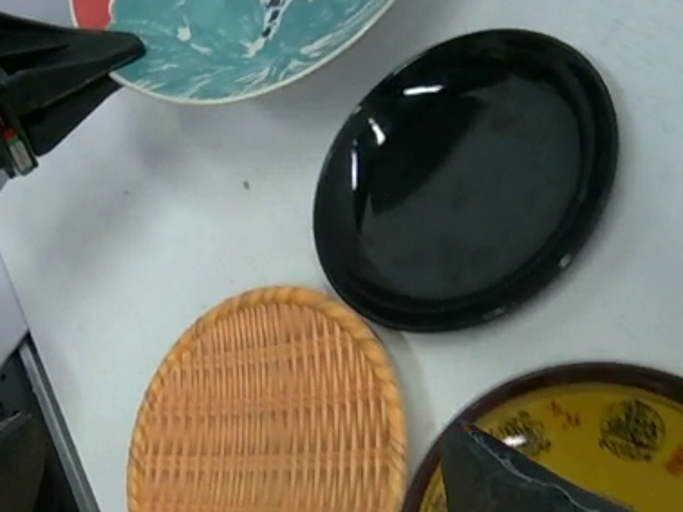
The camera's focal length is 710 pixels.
### Give the horizontal offset in the image from the fingertips to the black plate at 463,187. Use inches.
Right 3.8in

### Give the horizontal offset in the image from the fingertips to the patterned yellow plate at 640,436. Use inches.
Right 5.7in

### How far does the camera sit from the woven plate at 266,458? Use inches.
Approximately 14.5in

